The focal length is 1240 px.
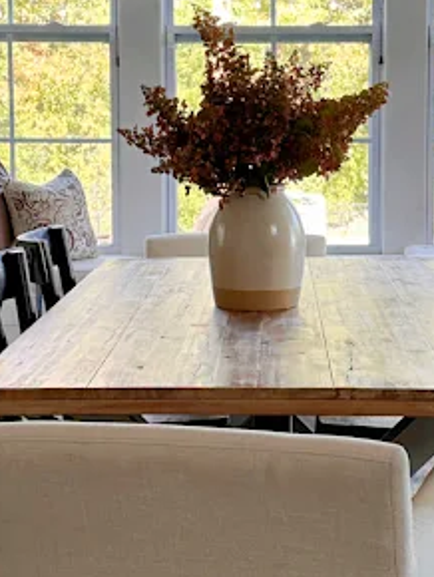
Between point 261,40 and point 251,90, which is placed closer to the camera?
point 251,90

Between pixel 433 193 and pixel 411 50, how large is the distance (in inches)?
24.2

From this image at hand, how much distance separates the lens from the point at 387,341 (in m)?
2.43

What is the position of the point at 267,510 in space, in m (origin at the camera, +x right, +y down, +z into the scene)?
(0.06, 0.26, 1.46)

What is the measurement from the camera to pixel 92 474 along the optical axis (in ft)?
4.88

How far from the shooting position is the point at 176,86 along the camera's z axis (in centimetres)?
532

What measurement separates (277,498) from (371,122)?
13.2 ft

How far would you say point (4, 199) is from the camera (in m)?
4.91

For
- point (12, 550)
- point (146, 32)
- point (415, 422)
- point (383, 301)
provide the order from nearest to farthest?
point (12, 550), point (415, 422), point (383, 301), point (146, 32)

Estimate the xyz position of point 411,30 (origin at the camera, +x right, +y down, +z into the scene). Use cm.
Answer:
(81, -108, 512)

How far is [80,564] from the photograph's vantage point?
155 centimetres

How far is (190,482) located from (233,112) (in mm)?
1238

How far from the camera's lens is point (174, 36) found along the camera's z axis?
17.2 feet

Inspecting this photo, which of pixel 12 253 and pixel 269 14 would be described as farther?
pixel 269 14

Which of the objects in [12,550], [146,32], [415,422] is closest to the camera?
[12,550]

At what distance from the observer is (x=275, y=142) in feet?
8.37

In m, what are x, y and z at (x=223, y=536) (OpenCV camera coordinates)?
(0.01, 0.30, 1.49)

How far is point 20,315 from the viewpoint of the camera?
9.99ft

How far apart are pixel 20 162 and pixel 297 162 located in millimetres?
2935

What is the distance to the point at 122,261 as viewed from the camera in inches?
146

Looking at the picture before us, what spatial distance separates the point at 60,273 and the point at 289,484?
227cm

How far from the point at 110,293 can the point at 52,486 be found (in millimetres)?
1599

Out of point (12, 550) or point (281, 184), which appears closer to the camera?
point (12, 550)
